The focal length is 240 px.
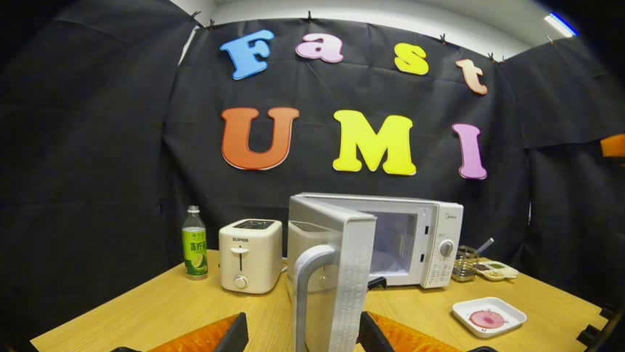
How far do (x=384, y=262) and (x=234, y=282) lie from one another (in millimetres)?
353

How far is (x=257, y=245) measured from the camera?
1.446ft

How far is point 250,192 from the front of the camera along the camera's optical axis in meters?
0.845

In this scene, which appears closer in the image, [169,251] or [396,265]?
[396,265]

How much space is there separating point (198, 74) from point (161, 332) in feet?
3.563

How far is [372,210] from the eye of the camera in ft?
1.510

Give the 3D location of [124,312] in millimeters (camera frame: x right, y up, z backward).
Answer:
(-362, -267, -256)

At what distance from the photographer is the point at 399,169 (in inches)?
33.96

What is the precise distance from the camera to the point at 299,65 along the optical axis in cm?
93.9

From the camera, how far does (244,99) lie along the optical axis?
0.900 meters

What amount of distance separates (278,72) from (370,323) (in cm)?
104.2

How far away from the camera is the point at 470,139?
868 mm

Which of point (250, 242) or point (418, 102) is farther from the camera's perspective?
point (418, 102)

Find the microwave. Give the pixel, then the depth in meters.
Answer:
(423, 239), 0.459 meters

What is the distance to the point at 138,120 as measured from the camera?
0.708 metres

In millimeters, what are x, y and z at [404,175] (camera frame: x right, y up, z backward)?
(354, 11, -860)

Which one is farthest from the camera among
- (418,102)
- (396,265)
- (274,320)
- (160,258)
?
(418,102)

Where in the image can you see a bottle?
(194, 243)

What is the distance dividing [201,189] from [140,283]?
1.677 feet
